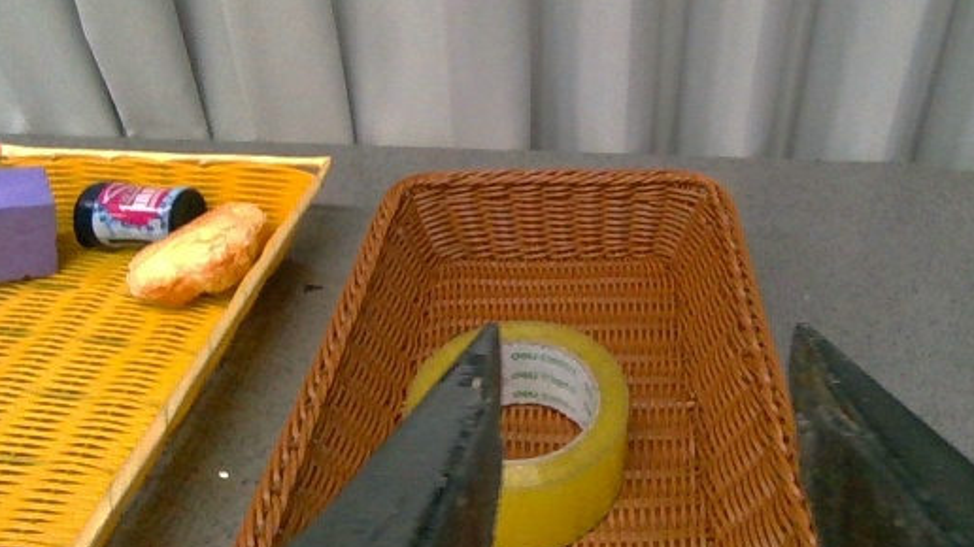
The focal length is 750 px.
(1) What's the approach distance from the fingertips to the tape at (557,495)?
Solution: about 5.6 in
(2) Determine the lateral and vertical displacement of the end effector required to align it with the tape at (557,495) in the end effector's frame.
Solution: 0.5 in to the left, 8.8 in down
